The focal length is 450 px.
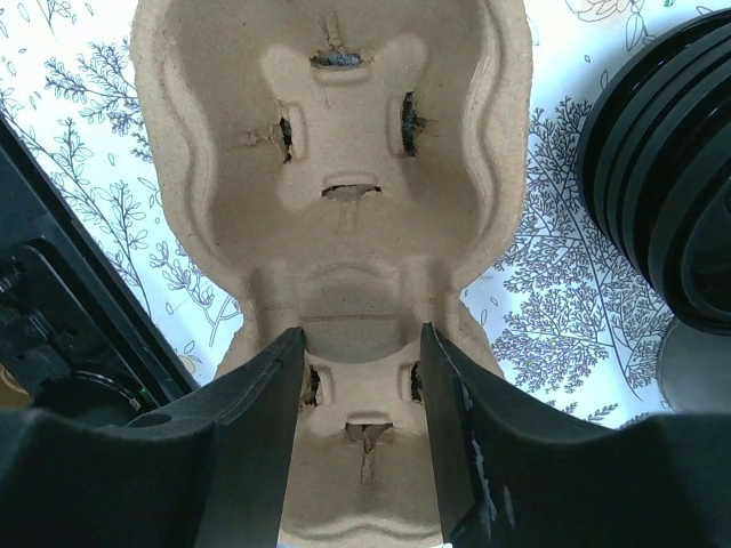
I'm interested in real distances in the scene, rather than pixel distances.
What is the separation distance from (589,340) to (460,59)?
0.515 ft

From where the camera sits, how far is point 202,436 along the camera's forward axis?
0.198 ft

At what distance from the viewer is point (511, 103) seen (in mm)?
116

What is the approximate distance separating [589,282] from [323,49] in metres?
0.154

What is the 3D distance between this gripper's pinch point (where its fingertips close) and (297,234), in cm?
4.1

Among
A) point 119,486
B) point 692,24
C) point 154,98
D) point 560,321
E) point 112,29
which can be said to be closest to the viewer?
point 119,486

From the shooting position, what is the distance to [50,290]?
0.748 ft

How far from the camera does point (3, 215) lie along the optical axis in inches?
8.50

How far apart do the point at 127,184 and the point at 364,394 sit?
0.144 metres

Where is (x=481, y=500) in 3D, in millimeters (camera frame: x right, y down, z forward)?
(19, 36, 72)

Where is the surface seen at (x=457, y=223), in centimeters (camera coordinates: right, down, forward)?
(2.9, -1.7, 14.0)

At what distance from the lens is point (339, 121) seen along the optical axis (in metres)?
0.157

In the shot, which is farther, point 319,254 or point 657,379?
point 657,379

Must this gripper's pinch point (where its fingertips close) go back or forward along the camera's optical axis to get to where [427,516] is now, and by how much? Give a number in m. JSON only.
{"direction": "forward", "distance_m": 0.029}

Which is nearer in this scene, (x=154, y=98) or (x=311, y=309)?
(x=154, y=98)

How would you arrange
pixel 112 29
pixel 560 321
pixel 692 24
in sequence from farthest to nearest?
pixel 560 321 > pixel 112 29 > pixel 692 24

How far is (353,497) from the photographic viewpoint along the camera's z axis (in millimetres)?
185

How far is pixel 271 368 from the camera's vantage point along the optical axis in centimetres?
10.5

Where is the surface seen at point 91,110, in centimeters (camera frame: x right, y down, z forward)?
(-11.8, -7.2, 19.0)

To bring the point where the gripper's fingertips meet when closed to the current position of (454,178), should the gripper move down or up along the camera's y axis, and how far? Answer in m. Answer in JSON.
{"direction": "up", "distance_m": 0.050}

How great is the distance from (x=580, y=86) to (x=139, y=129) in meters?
0.183

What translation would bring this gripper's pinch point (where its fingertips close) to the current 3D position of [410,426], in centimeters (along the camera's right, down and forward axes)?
(2.2, 4.8, 5.6)

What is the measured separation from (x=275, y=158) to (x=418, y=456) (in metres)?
0.138

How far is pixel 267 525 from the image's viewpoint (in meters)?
0.098

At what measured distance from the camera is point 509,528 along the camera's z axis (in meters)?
0.064

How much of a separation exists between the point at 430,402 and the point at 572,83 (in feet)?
0.444

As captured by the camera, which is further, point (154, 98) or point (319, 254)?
point (319, 254)
